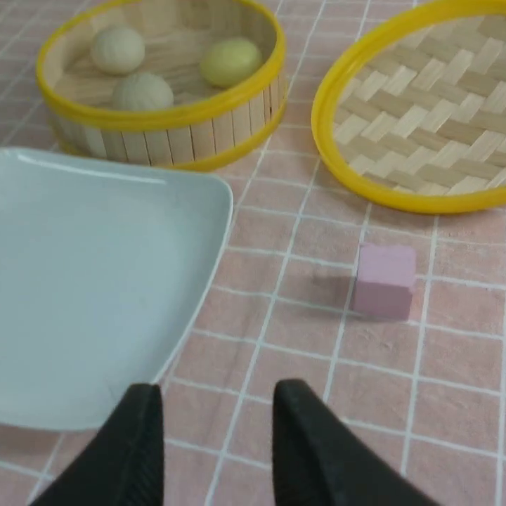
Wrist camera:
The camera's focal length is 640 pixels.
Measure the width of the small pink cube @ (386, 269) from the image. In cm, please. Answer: 3.4 cm.
